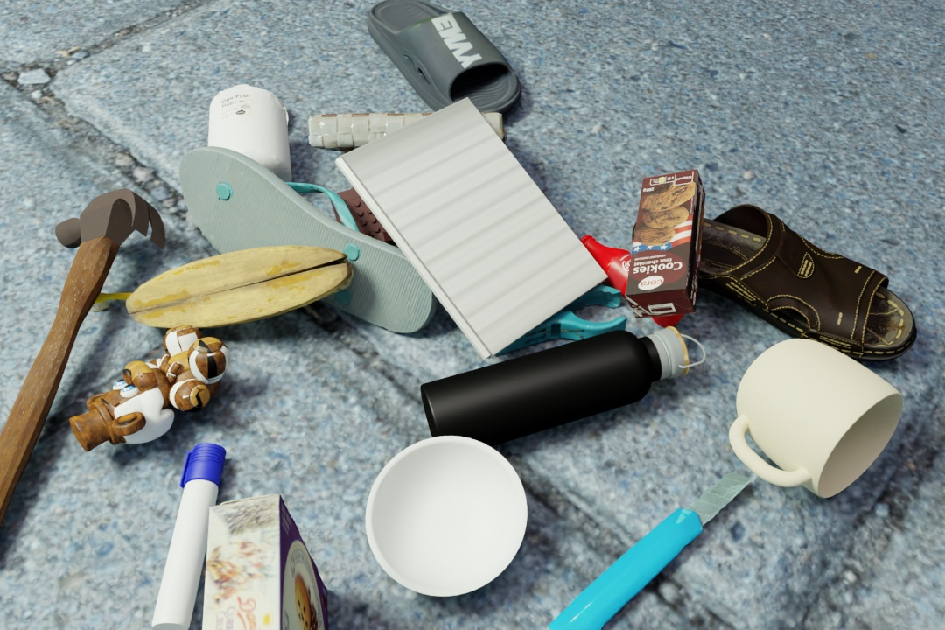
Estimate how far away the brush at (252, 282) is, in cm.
67.4
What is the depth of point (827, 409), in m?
0.562
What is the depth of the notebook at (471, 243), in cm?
69.2
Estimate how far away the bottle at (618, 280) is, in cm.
73.2
